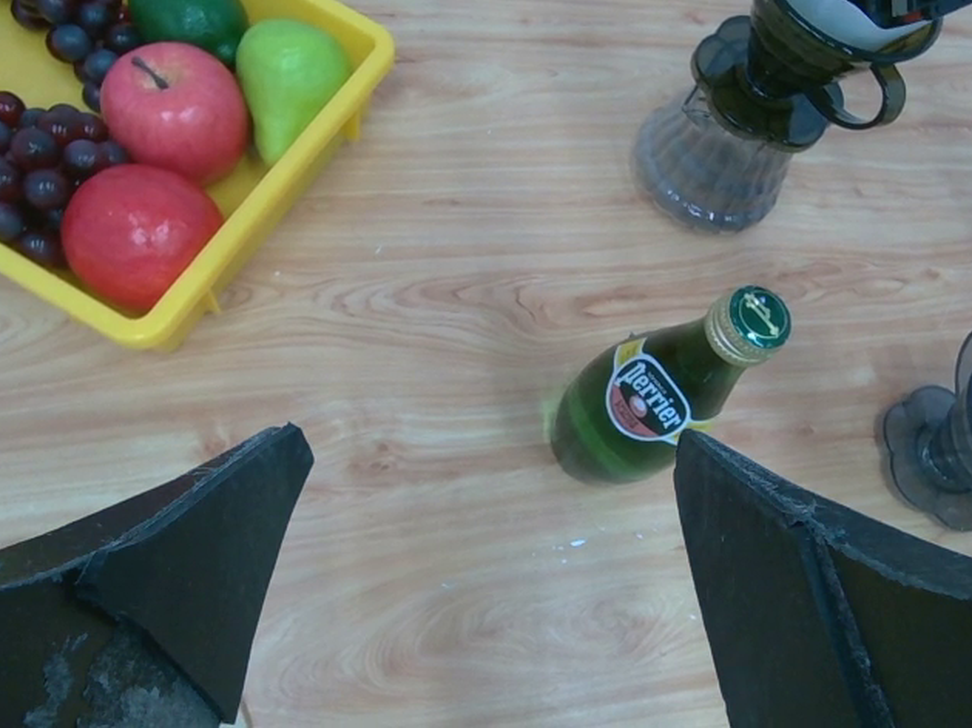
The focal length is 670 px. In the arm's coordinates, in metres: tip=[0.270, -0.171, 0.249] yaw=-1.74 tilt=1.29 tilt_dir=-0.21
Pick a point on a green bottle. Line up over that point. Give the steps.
Green bottle: at (651, 389)
Spot straight below the gripper: (413, 561)
Gap right in the picture: about 0.090 m
Gap up in the picture: about 0.060 m
Picture right, in the arm's axes = (cos(yaw), sin(yaw)) = (cos(-1.74), sin(-1.74)) = (-0.168, -0.986)
Picture up, in the arm's axes = (-sin(yaw), cos(yaw)) = (0.986, -0.168)
Move = gap right * picture right + gap up * picture up = 0.090 * (-0.168, -0.986) + 0.060 * (0.986, -0.168) = (0.044, -0.099) m
Target = tip + move = (0.270, -0.171) + (0.044, -0.099) = (0.314, -0.270) m
Distance to move = sqrt(0.044^2 + (-0.099)^2) = 0.108 m
Lined up before the move (within 0.02 m)? 0.108 >= 0.02, so no
